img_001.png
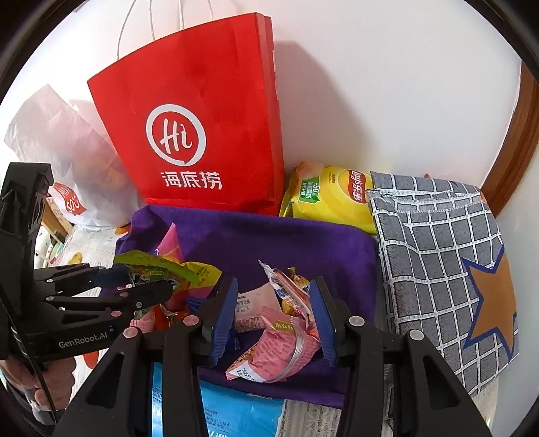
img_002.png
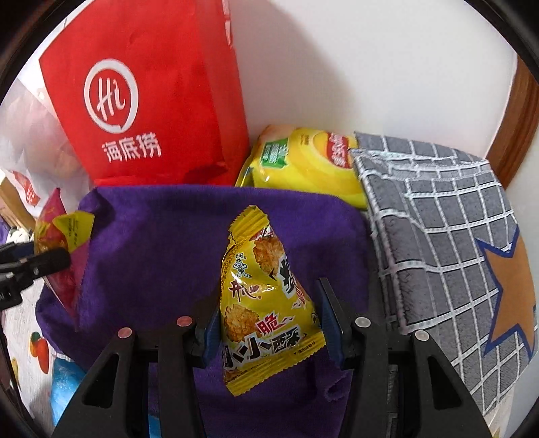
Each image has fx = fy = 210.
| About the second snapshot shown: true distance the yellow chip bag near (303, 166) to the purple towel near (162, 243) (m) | 0.169 |
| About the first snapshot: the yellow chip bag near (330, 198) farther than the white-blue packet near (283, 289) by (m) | 0.115 |
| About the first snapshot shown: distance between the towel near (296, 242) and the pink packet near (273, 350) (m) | 0.149 |
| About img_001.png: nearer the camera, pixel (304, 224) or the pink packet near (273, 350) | pink packet near (273, 350) |
